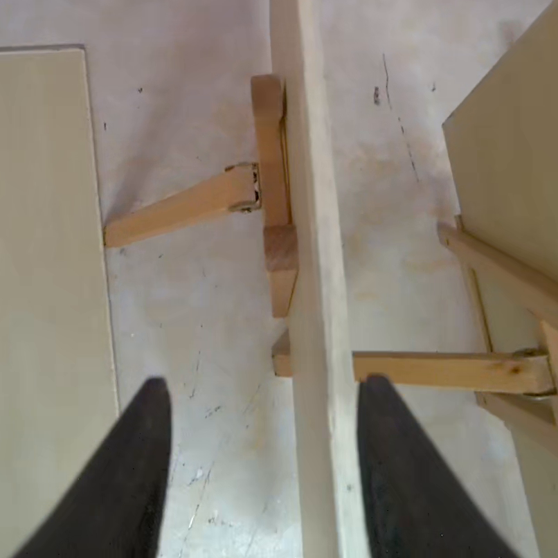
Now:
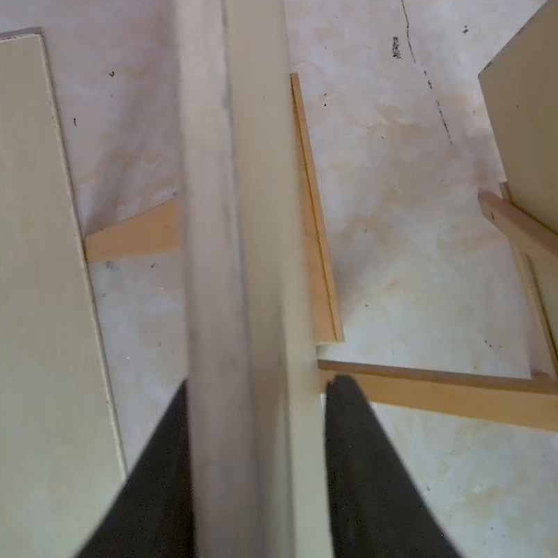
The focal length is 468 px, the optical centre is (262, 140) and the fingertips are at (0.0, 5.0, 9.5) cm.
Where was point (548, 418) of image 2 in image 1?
[481, 378]
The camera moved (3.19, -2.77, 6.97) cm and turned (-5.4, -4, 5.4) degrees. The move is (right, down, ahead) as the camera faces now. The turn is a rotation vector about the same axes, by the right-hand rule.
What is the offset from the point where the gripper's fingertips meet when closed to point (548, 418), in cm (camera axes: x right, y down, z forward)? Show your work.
Same point in image 1: (481, 378)
Lens distortion: small
With the camera's turn undone = (481, 378) rotated by (5.4, 4, -5.4) degrees = (532, 310)
Disparity in y = 310 - 418 = -108 px
Pixels from centre = 310 - 140 = 170 px
Depth = (focal length * move down - pixels from centre * move ahead) / disparity = (468 * (-2.77) - 170 * 6.97) / (-108) = (-1296.36 - 1184.9) / (-108) = -2481.26 / (-108) = 23.0 cm
Right of the camera ~ 14.1 cm
Down from the camera ~ 12.8 cm
From the fingertips = (right, down, depth) - fingertips = (14.1, 12.8, 23.0) - (0.0, 5.0, 9.5) = (14.1, 7.8, 13.5) cm
Between the fingers? no
